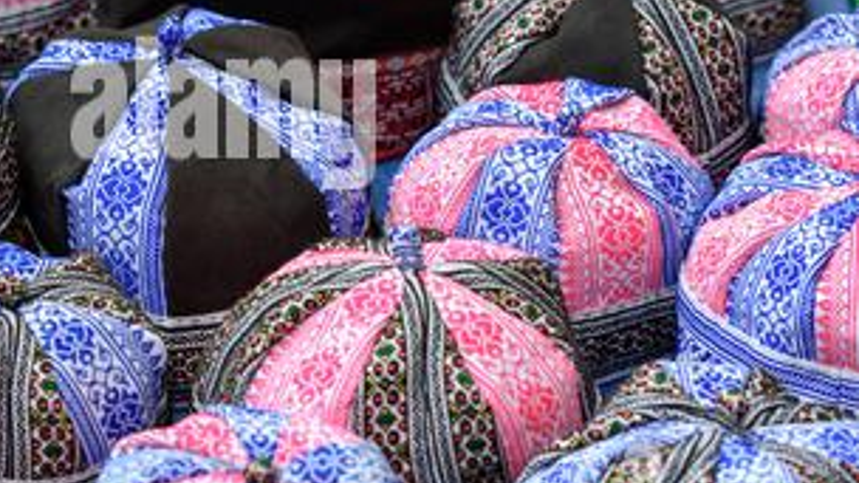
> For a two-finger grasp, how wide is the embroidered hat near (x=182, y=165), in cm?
That'd be about 19.5 centimeters.
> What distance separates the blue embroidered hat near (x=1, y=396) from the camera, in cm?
Depth: 160.3 centimeters.
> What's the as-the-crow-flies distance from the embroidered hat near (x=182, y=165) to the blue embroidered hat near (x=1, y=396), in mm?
Roughly 183 millimeters in a straight line.
